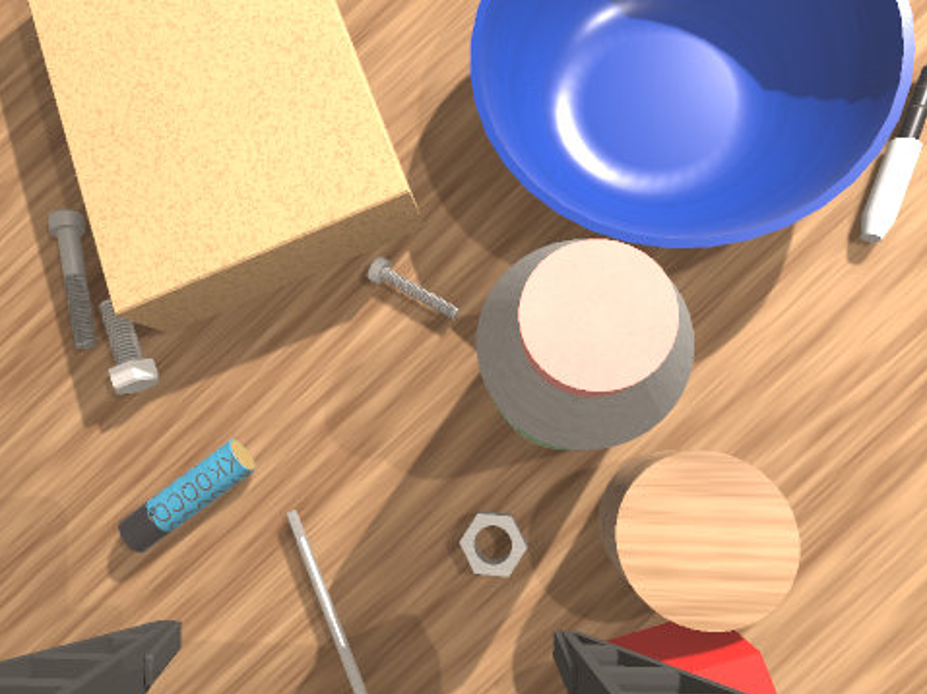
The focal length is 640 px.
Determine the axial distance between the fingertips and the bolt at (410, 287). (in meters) 0.092 m
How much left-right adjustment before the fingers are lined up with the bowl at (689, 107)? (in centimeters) right by 10.8 cm
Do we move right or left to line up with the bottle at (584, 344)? right
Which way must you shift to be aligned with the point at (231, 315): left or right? left
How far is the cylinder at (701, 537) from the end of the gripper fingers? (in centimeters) 9.4 cm
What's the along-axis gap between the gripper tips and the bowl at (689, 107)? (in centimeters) 9.0 cm
